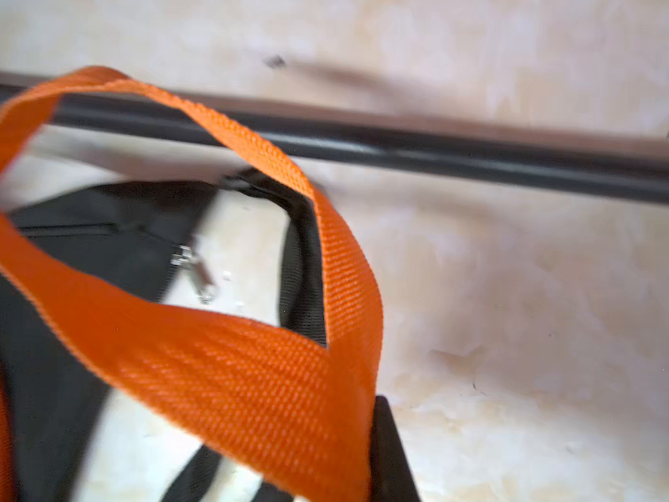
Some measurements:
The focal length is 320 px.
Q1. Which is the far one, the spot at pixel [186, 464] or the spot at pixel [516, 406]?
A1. spot at pixel [186, 464]

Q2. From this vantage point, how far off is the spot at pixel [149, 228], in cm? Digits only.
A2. 19.5

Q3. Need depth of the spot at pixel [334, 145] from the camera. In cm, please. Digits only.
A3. 15.2

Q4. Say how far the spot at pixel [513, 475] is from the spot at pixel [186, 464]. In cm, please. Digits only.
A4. 16.3

